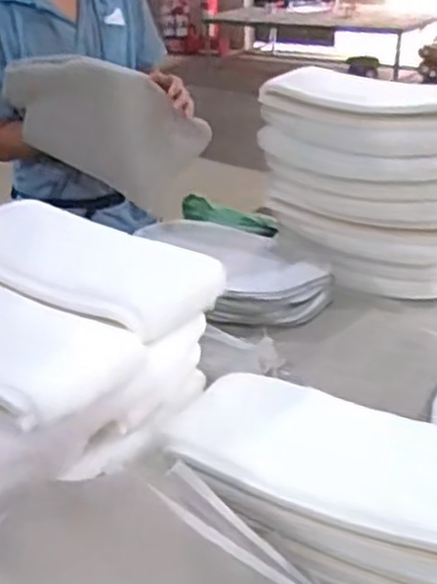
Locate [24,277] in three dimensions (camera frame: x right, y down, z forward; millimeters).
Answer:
(-275, -21, 1017)

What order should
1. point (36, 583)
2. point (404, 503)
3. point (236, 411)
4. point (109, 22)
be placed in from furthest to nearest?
point (109, 22) → point (236, 411) → point (404, 503) → point (36, 583)

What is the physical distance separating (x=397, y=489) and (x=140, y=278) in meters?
0.43

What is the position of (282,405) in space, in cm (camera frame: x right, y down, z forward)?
(8.5, 15.0, 95.2)

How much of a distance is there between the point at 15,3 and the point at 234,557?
122.5 centimetres

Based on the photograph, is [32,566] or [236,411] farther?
[236,411]

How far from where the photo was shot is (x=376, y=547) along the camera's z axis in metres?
0.82

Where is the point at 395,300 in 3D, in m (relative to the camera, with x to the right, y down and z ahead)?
(0.376, 0.021, 1.565)

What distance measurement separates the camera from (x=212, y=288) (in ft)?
3.34

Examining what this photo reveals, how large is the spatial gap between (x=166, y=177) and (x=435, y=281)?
25.04 inches

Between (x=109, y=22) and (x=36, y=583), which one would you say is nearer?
(x=36, y=583)

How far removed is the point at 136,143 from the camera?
62.66 inches

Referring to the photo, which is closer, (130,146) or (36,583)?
(36,583)

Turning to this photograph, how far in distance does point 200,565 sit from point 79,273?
442mm

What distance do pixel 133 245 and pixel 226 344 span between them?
0.34 meters

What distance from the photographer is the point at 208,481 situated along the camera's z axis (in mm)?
858

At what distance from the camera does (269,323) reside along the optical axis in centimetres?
145.6

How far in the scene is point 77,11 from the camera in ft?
5.18

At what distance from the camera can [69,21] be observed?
1572 mm

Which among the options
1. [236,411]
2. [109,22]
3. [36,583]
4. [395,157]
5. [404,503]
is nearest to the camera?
[36,583]

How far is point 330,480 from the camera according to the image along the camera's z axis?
2.850 ft

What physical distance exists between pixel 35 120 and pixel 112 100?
0.583ft

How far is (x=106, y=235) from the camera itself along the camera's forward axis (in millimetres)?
1082
